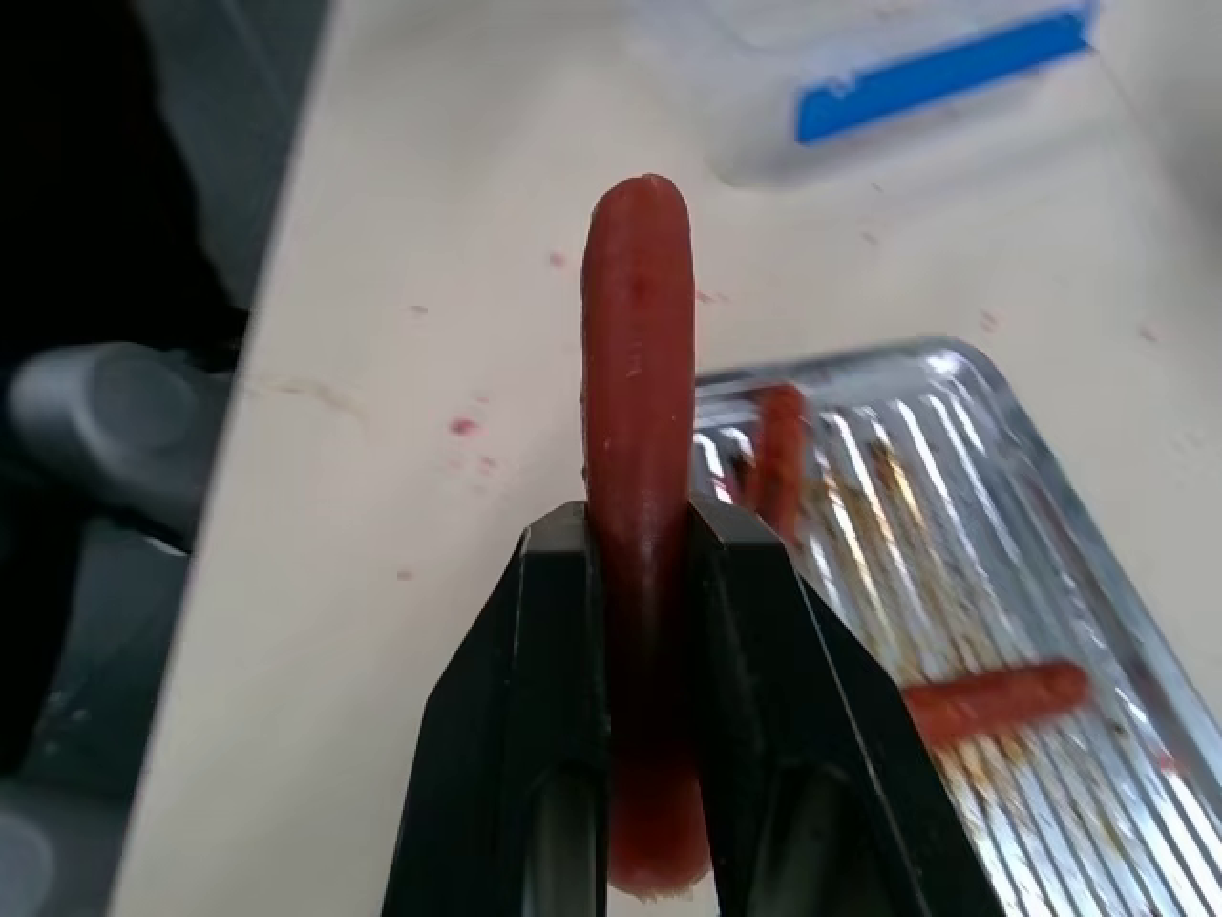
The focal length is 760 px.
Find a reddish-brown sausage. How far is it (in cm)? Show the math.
Pixel: (1007, 698)
Endpoints: (992, 671), (1004, 731)
Size in the image = √((1004 − 992)² + (731 − 671)²) = 61 px
Physical size ≈ 1.5 cm
Distance = focal length × physical size / size in the image = 760 × 1.5 / 61 = 18.7 cm
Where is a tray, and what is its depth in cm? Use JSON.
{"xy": [951, 543], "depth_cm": 23.5}
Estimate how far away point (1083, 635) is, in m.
0.22
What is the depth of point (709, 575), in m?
0.07
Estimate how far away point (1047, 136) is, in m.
0.34
